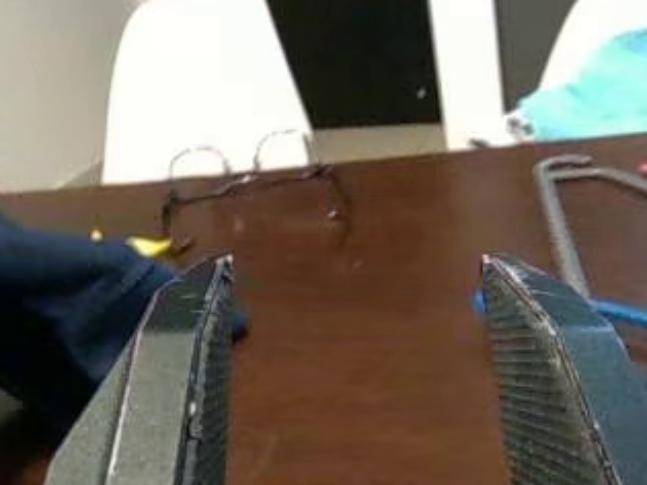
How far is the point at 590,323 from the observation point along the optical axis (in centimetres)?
9.2

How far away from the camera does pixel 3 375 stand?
37.3 centimetres

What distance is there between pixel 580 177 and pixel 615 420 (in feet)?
1.60

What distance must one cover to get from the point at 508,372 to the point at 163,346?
0.134ft

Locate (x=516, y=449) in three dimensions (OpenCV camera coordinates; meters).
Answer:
(0.021, 0.023, 0.097)

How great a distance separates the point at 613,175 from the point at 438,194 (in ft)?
0.36

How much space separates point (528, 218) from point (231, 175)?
274mm

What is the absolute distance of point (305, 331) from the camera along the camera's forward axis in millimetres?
431

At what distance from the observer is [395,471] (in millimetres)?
323

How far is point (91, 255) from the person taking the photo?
382mm

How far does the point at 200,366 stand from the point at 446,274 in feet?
1.25

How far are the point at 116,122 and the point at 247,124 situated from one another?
24.6 centimetres

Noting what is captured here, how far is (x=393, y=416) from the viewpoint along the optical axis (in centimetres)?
35.3

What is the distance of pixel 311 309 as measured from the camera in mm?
451

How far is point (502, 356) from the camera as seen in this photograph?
10.4 cm

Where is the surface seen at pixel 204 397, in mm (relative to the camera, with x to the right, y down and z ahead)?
(-12, 15, 84)

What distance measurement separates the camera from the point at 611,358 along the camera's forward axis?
87mm

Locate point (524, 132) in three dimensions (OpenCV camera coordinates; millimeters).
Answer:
(187, -104, 786)
